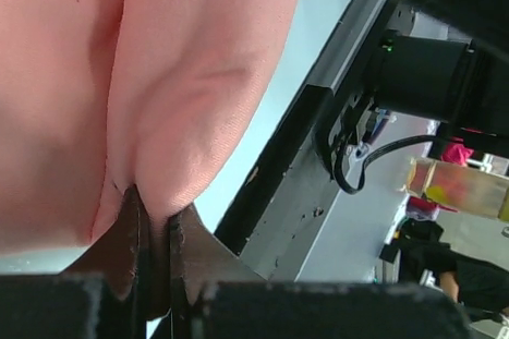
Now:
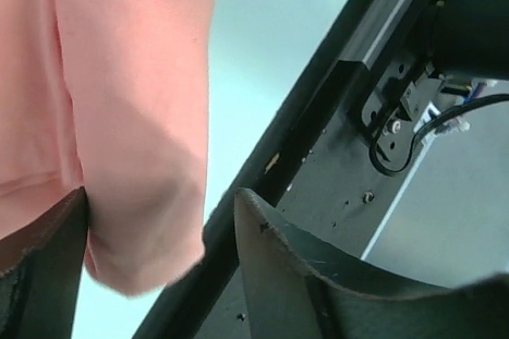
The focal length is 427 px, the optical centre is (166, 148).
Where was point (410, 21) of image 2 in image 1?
[365, 58]
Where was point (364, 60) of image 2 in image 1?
[332, 87]
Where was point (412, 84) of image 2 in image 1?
[363, 113]
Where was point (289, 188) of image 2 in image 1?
[272, 199]
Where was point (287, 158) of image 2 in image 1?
[266, 171]
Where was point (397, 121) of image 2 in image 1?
[349, 145]
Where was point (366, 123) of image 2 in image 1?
[330, 144]
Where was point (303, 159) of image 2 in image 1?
[284, 173]
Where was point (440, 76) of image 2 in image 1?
[376, 109]
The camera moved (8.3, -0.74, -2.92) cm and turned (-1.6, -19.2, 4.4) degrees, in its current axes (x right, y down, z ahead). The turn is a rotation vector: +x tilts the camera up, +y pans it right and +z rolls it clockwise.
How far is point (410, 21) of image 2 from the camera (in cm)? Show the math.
Same point in image 1: (365, 58)
Lens distortion: small
Corrected for the turn = (365, 58) rotated by (1.6, 19.2, -4.4) degrees = (572, -6)
Shift in x = 572 - 410 = 162 px
Pixels from centre = 572 - 166 = 406 px
Depth = (focal length × move right - pixels from centre × move ahead) / shift = (427 × 8.3 - 406 × (-2.92)) / 162 = (3544.1 - (-1185.52)) / 162 = 4729.62 / 162 = 29.2 cm
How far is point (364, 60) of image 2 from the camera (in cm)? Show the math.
Same point in image 1: (332, 87)
Lens distortion: small
Corrected for the turn = (332, 87) rotated by (1.6, 19.2, -4.4) degrees = (524, 38)
Shift in x = 524 - 364 = 160 px
Pixels from centre = 524 - 166 = 358 px
Depth = (focal length × move right - pixels from centre × move ahead) / shift = (427 × 8.3 - 358 × (-2.92)) / 160 = (3544.1 - (-1045.36)) / 160 = 4589.46 / 160 = 28.7 cm
